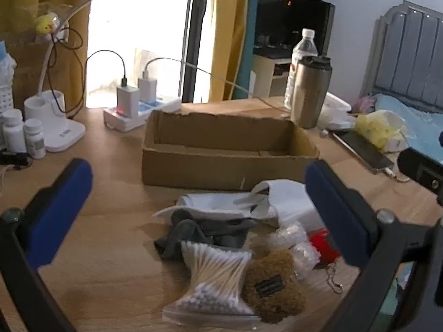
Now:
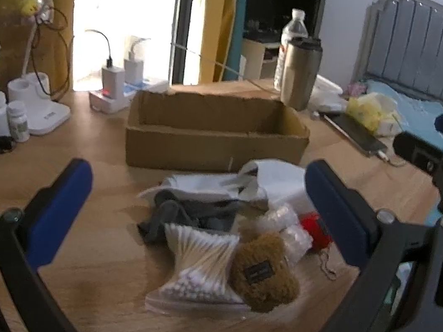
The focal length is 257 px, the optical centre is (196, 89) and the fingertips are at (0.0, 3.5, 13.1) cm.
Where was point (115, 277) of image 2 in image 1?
[134, 291]
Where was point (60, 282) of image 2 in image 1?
[80, 295]
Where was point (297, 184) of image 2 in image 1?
[307, 203]
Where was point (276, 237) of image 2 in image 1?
[286, 254]
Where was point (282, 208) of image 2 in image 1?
[293, 226]
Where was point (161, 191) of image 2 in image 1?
[178, 210]
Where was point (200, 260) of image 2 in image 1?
[214, 275]
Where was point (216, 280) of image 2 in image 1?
[230, 293]
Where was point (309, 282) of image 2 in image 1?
[317, 296]
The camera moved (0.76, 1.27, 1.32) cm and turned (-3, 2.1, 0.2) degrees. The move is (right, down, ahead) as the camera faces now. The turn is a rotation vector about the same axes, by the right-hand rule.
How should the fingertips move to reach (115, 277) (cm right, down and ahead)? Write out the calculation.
In image 1: (134, 291)
Lens distortion: too large to triangulate
Depth ≈ 18.3 cm
Right of the camera ≈ -7.5 cm
Down from the camera ≈ 17.5 cm
From the fingertips = (right, down, depth) - fingertips = (-7.5, 17.5, 18.3) - (0.0, 3.5, 13.1) = (-7.5, 14.0, 5.2) cm
Would the fingertips close on that exact spot? no
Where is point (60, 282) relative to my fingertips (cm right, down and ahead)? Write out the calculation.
In image 1: (80, 295)
Lens distortion: too large to triangulate
Depth ≈ 15.9 cm
Right of the camera ≈ -12.4 cm
Down from the camera ≈ 17.7 cm
From the fingertips = (right, down, depth) - fingertips = (-12.4, 17.7, 15.9) - (0.0, 3.5, 13.1) = (-12.4, 14.2, 2.8) cm
Would the fingertips close on that exact spot? no
